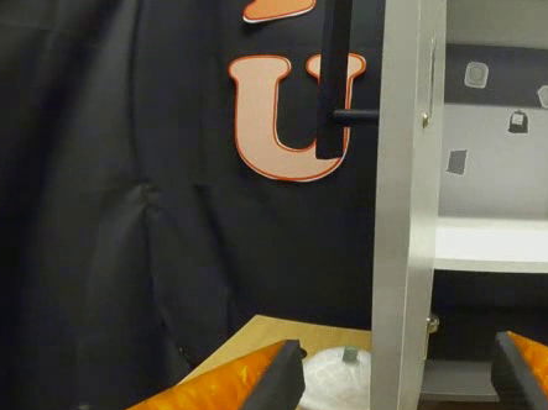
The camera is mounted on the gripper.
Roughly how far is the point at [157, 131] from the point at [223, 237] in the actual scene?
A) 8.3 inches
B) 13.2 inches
B
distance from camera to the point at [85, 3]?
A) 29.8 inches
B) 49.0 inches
A
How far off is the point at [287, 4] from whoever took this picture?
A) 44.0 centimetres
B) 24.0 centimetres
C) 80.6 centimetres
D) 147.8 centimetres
C
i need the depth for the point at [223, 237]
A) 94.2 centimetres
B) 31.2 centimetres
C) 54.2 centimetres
A
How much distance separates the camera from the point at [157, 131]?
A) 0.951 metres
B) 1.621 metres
A
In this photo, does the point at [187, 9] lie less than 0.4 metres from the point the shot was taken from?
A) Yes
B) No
B
